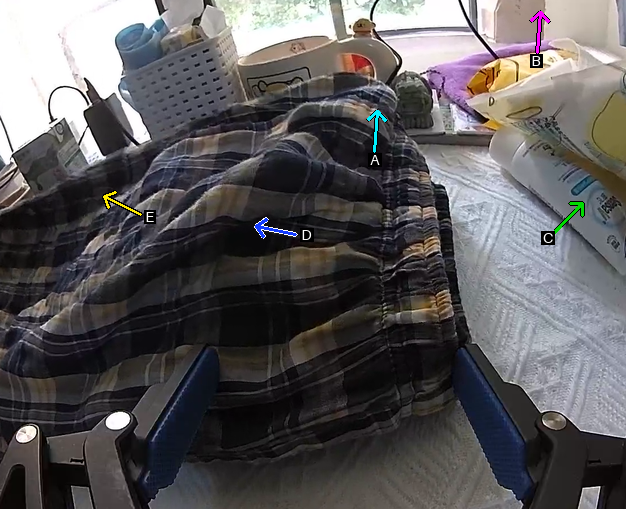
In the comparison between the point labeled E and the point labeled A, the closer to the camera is the point labeled A.
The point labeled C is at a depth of 0.15 meters.
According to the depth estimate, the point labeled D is 0.12 meters from the camera.
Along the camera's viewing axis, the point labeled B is 1.24 meters out.
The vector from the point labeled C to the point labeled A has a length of 0.12 meters.
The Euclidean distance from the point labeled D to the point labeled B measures 2.10 meters.
